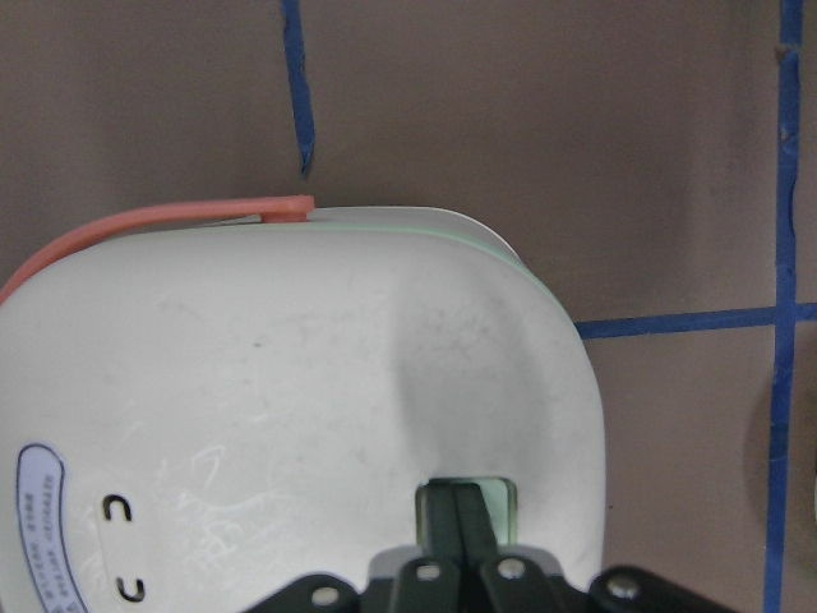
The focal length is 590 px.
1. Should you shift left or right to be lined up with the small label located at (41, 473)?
Left
